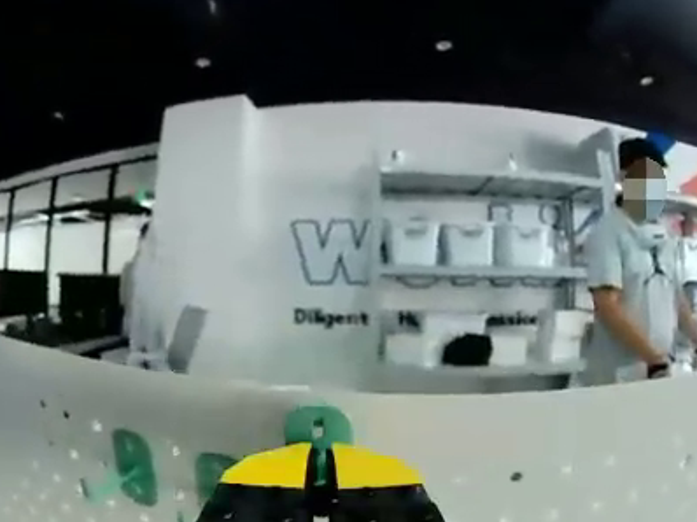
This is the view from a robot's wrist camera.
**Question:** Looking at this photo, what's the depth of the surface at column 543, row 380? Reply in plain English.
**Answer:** The photo places the surface at column 543, row 380 at a depth of 2.2 meters.

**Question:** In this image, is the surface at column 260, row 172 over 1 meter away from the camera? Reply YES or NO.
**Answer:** YES

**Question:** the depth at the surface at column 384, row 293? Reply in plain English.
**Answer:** Seen from the camera, the surface at column 384, row 293 lies at a depth of 2.6 meters.

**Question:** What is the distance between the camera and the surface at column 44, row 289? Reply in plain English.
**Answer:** The distance from the camera to the surface at column 44, row 289 is 2.2 meters.

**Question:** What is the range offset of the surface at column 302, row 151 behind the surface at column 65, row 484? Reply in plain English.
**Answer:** The depth offset of the surface at column 302, row 151 relative to the surface at column 65, row 484 is 2.6 meters.

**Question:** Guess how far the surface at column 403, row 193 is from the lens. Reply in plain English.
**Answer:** Seen from the camera, the surface at column 403, row 193 lies at a depth of 2.5 meters.

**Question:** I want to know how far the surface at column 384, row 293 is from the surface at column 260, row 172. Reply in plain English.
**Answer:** From the surface at column 384, row 293 to the surface at column 260, row 172 it is 1.3 meters.

